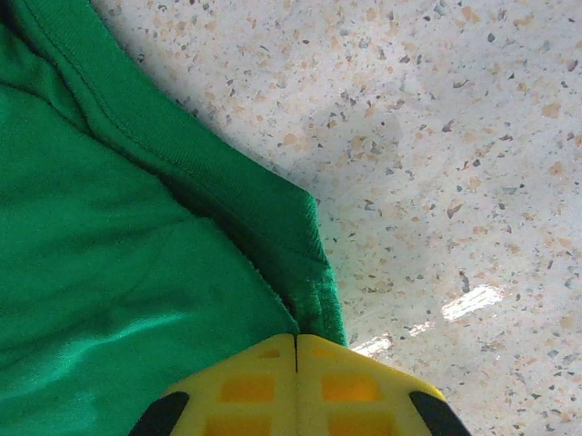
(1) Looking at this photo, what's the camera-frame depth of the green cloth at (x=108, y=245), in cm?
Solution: 12.2cm
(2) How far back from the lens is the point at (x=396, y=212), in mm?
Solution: 115mm
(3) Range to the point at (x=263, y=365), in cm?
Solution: 7.4cm
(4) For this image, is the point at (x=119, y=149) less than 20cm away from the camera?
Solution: Yes
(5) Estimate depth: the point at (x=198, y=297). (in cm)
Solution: 12.0cm
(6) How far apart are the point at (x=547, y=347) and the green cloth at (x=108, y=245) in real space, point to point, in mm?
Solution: 152mm
